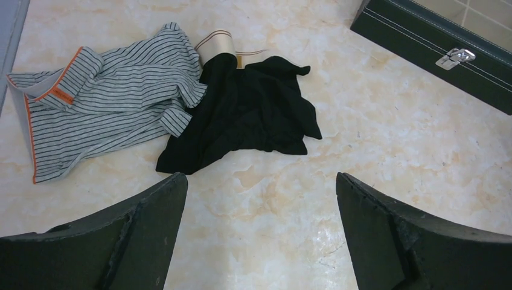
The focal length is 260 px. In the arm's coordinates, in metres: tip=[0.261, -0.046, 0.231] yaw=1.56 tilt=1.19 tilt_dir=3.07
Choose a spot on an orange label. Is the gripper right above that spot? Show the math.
Orange label: pixel (57, 92)
Going straight down, the gripper lands at: (234, 209)
Offset right in the image ≈ -0.228 m
Offset up in the image ≈ 0.136 m
Image right, in the arm's axes = (cos(yaw), sin(yaw)) = (cos(1.56), sin(1.56)) = (0.011, 1.000)
Image up, in the arm's axes = (-sin(yaw), cos(yaw)) = (-1.000, 0.011)
Move = offset right × image right + offset up × image up = -0.228 × (0.011, 1.000) + 0.136 × (-1.000, 0.011) = (-0.139, -0.227) m
New position = tip + move = (0.261, -0.046) + (-0.139, -0.227) = (0.122, -0.273) m
Length of the move = √((-0.139)² + (-0.227)²) = 0.266 m
Lined up (within 0.02 m)? 0.266 ≥ 0.02, so no
